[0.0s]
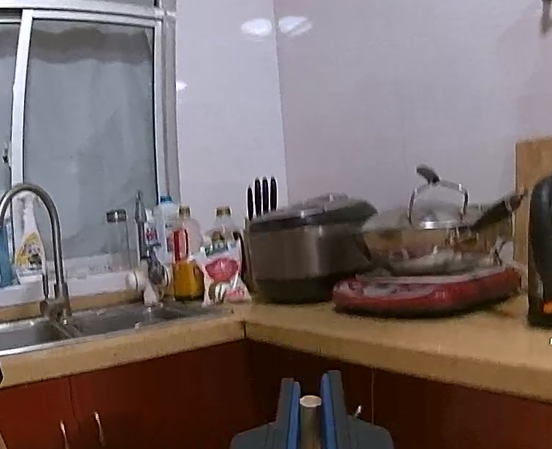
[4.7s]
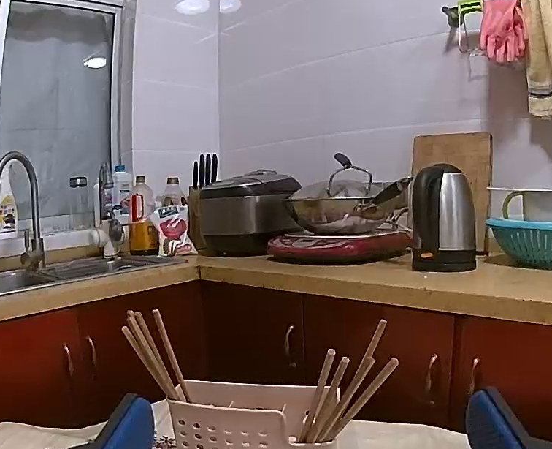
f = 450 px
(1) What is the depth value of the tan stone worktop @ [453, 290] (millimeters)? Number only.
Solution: 732
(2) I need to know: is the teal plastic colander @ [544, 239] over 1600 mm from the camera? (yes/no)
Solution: No
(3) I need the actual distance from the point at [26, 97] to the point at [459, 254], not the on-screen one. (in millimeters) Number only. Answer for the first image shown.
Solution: 1469
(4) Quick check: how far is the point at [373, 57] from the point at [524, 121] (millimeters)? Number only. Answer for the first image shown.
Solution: 566
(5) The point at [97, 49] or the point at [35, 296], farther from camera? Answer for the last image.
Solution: point at [97, 49]
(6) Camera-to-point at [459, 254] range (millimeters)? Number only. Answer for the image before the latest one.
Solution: 788
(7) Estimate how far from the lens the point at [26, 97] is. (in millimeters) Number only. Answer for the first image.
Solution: 1388
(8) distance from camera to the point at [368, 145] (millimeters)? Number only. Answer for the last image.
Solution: 1479
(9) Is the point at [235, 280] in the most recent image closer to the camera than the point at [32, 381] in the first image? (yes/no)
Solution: No
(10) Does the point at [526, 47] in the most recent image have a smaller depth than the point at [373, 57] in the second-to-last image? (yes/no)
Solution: Yes
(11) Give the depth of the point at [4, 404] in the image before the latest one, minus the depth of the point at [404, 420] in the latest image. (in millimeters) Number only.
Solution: -162
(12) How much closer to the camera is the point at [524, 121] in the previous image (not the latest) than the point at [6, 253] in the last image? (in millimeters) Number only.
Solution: 355
